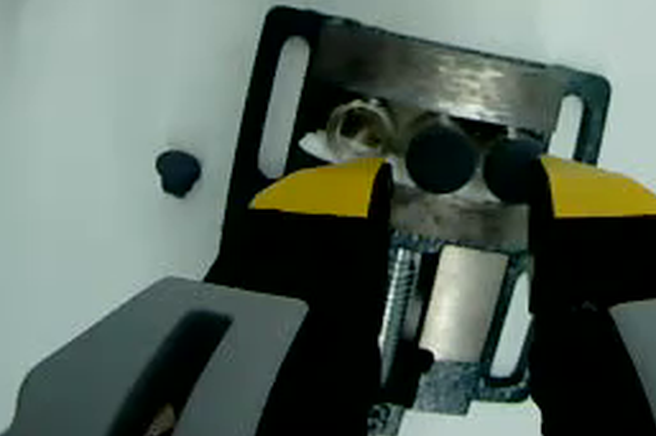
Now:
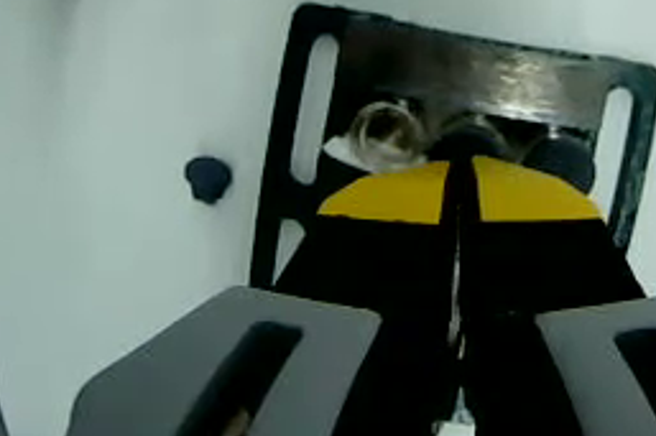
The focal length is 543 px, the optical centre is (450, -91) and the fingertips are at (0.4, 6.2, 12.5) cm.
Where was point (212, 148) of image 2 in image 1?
[182, 143]
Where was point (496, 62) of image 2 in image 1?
[460, 67]
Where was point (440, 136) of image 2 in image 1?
[412, 135]
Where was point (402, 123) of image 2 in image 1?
[371, 122]
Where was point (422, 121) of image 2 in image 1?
[393, 120]
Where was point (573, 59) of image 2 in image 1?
[530, 67]
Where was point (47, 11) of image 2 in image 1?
out of view
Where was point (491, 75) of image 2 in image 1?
[455, 79]
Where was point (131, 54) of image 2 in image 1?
[100, 44]
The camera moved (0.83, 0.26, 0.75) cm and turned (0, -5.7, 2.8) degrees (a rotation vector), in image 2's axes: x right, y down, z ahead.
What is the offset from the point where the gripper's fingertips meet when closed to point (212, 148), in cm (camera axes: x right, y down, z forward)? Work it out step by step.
Same point in image 1: (182, 143)
Lens distortion: too large to triangulate
Estimated depth ~ 18.4 cm
Right of the camera ~ -9.4 cm
Down from the camera ~ 9.4 cm
Offset = (right, down, depth) - fingertips = (-9.4, 9.4, 18.4) - (0.4, 6.2, 12.5) = (-9.8, 3.2, 5.9) cm
Between the fingers? no
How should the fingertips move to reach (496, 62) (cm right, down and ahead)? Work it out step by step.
Same point in image 1: (460, 67)
Lens distortion: small
With the camera's turn undone = (460, 67) rotated by (0, 5.7, -2.8) degrees = (522, 66)
Disparity in x = 522 - 496 = 26 px
Pixels from centre = 522 - 450 = 72 px
Depth = (focal length * move right - pixels from centre * move ahead) / disparity = (543 * 0.83 - 72 * 0.75) / 26 = (450.69 - 54) / 26 = 396.69 / 26 = 15.3 cm
Right of the camera = (x - centre x) * depth / focal length = (496 - 450) * 15.3 / 543 = 1.3 cm
Down from the camera = (y - centre y) * depth / focal length = (62 - (-91)) * 15.3 / 543 = 4.3 cm
Offset = (right, down, depth) - fingertips = (1.3, 4.3, 15.3) - (0.4, 6.2, 12.5) = (0.9, -1.9, 2.8) cm
Between the fingers? no
